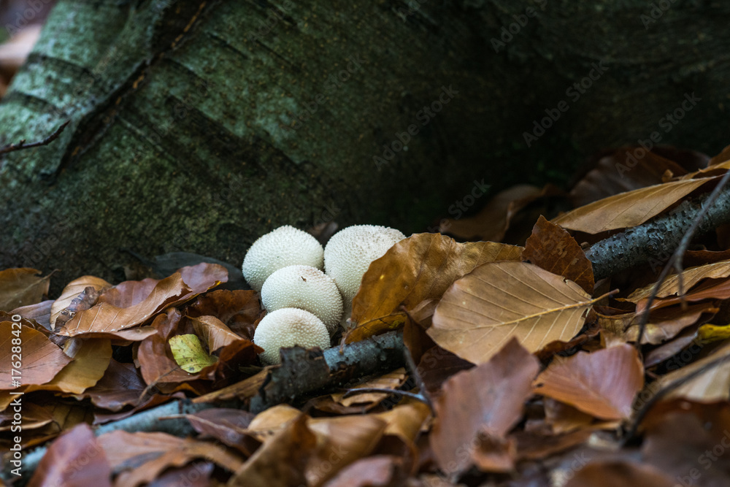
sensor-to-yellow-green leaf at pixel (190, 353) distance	10 inches
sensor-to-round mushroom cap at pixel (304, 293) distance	11 inches
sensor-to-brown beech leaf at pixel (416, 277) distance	10 inches
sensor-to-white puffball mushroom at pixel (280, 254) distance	11 inches
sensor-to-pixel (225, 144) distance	13 inches
